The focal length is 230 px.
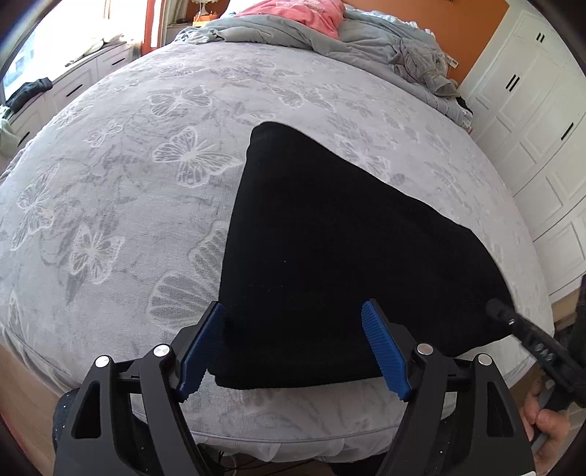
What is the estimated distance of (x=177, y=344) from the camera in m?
0.08

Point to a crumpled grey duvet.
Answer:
(366, 47)

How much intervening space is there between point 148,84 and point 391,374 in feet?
1.92

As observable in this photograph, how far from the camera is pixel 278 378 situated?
0.418ft

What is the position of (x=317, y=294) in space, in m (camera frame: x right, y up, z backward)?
(0.016, -0.034, -0.156)

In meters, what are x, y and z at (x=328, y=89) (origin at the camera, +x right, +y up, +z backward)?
(0.088, 0.411, -0.494)

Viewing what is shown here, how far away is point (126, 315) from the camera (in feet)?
0.47

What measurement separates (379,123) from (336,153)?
242mm

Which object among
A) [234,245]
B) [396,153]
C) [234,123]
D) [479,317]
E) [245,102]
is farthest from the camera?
[396,153]

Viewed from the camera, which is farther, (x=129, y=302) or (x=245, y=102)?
(x=245, y=102)

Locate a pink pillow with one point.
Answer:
(300, 11)

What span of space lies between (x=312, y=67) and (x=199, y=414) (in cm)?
89.3

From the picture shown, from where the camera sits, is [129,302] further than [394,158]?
No

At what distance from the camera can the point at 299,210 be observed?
0.590ft

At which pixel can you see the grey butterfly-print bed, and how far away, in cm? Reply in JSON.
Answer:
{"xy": [146, 183], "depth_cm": 20.7}

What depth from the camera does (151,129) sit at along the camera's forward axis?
250 millimetres

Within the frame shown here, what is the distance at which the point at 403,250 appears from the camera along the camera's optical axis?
7.95 inches

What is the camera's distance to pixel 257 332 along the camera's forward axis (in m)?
0.13

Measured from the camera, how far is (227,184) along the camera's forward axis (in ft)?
0.78

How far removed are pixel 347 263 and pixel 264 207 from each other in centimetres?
7.8
